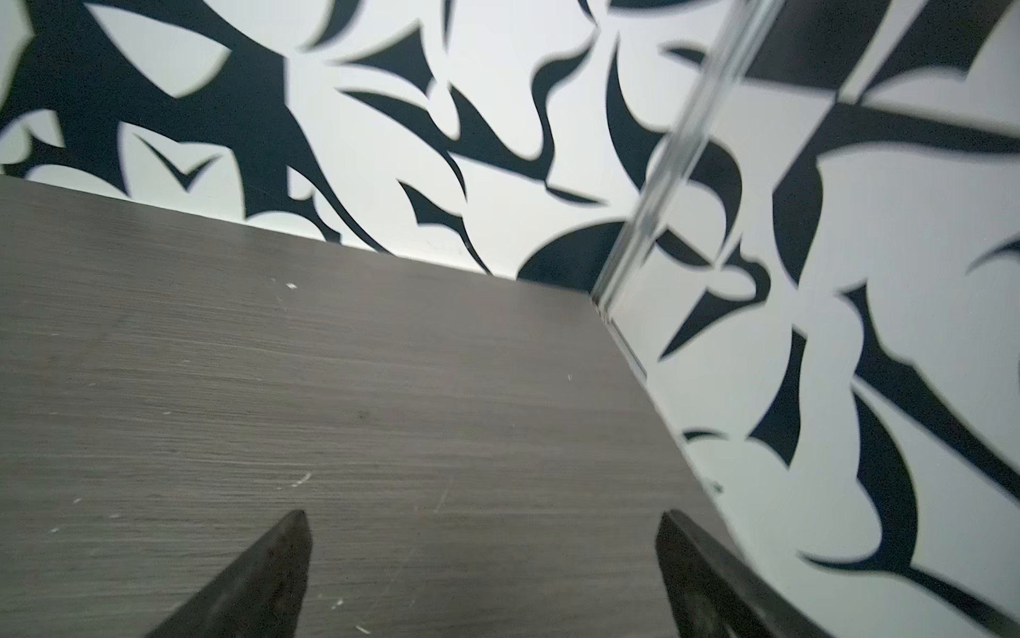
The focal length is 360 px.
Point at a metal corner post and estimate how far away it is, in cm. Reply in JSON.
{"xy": [656, 189], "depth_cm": 49.7}
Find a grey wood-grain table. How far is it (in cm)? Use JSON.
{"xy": [331, 386], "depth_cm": 28.1}
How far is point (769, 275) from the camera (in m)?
0.36
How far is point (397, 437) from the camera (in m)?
0.26
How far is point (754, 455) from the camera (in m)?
0.35
